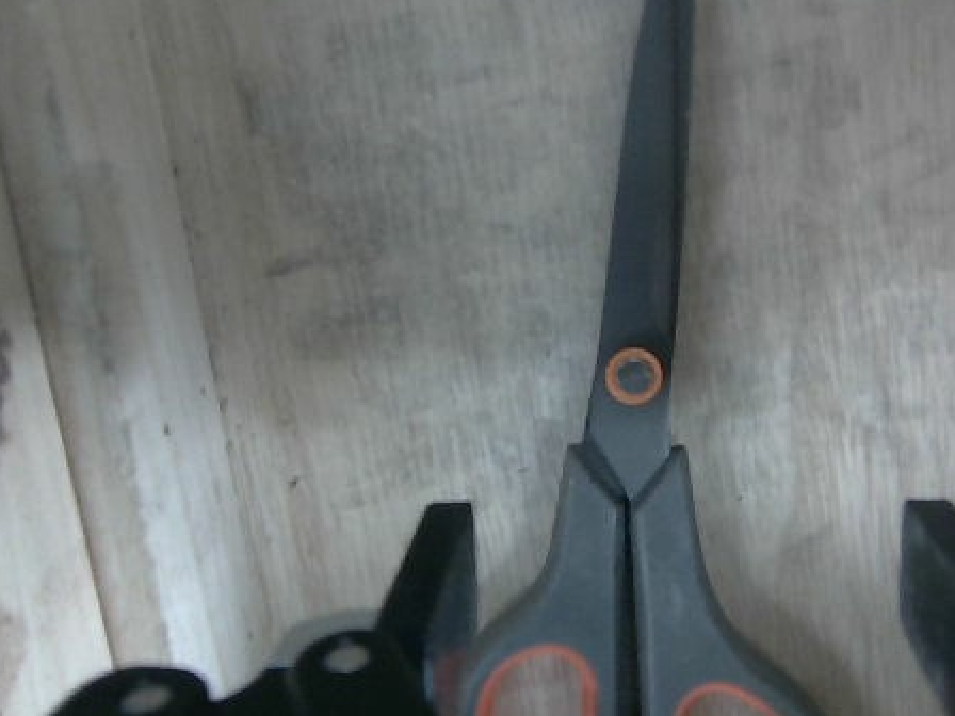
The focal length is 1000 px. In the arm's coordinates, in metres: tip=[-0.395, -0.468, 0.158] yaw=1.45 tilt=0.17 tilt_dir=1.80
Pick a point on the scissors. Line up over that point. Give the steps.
Scissors: at (619, 606)
Where the gripper would land: (662, 478)
Offset right in the picture ≈ -0.009 m
Offset up in the picture ≈ -0.025 m
Picture right, in the arm's axes = (cos(yaw), sin(yaw)) = (cos(1.45), sin(1.45)) = (0.121, 0.993)
Picture up, in the arm's axes = (-sin(yaw), cos(yaw)) = (-0.993, 0.121)
Move = offset right × picture right + offset up × picture up = -0.009 × (0.121, 0.993) + (-0.025) × (-0.993, 0.121) = (0.024, -0.012) m
New position = tip + move = (-0.395, -0.468) + (0.024, -0.012) = (-0.371, -0.480) m
Length of the move = √(0.024² + (-0.012)²) = 0.027 m
Lined up already (within 0.02 m)? 0.027 ≥ 0.02, so no
